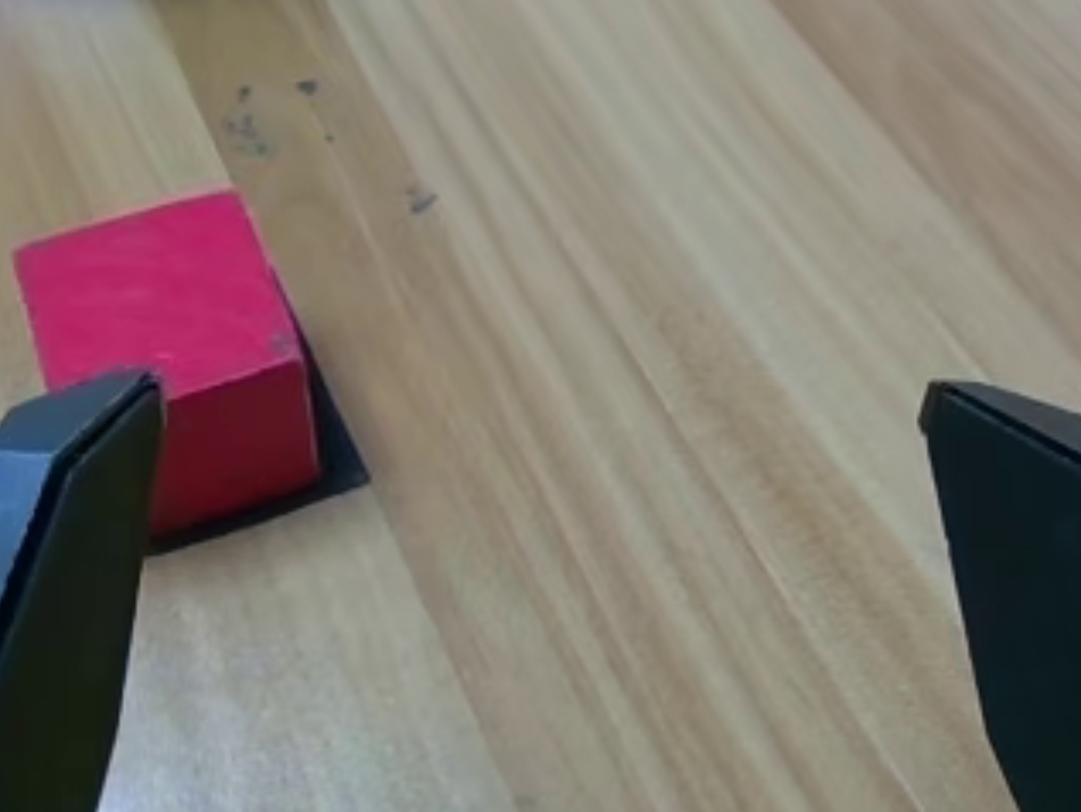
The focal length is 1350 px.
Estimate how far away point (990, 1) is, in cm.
32.3
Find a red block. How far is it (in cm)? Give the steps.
Pixel: (165, 288)
Edges: (125, 216), (224, 514)
Size in the image = √((224 − 125)² + (514 − 216)²) = 314 px
Actual size ≈ 5.4 cm
Depth = focal length × actual size ÷ size in the image = 1350 × 5.4 ÷ 314 = 23.2 cm
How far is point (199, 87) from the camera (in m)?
0.305
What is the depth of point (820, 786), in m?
0.214
